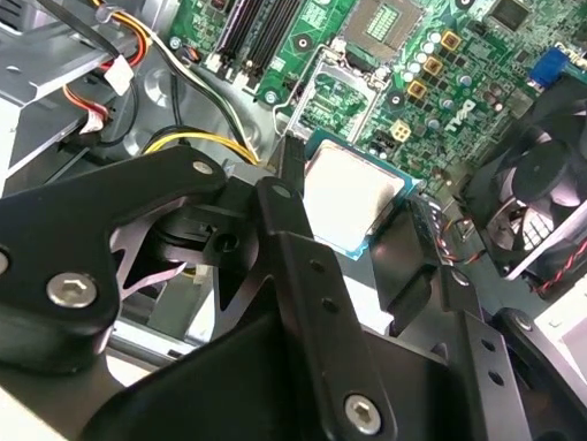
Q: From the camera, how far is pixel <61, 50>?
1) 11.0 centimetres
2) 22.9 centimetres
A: 2
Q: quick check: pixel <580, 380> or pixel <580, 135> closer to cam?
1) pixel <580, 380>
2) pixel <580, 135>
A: 1
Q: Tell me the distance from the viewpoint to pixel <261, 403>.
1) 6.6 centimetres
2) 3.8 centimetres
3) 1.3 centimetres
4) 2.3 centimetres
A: 1
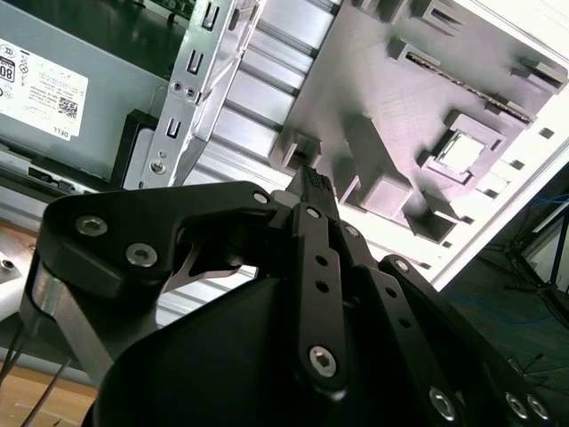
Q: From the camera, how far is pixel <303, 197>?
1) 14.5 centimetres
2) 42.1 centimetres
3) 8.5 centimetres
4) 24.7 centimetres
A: 1
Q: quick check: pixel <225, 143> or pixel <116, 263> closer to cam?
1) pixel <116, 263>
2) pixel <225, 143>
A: 1
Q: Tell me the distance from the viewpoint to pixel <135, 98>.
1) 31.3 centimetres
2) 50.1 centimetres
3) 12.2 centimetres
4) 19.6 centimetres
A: 4
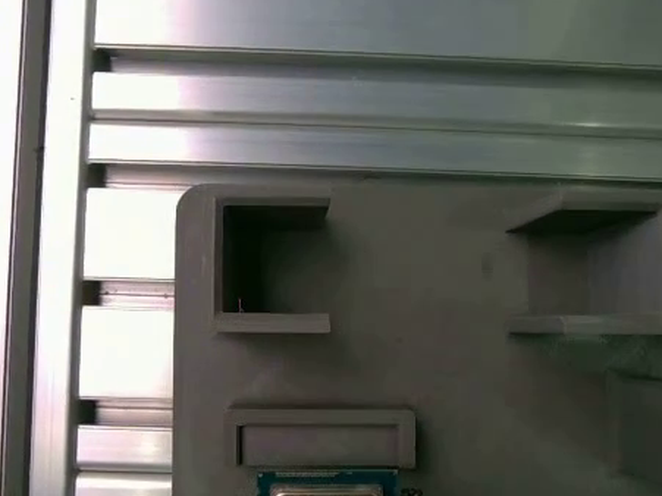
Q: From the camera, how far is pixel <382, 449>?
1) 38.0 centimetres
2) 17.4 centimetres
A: 2
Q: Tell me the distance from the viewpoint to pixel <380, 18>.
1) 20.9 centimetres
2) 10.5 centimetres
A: 1
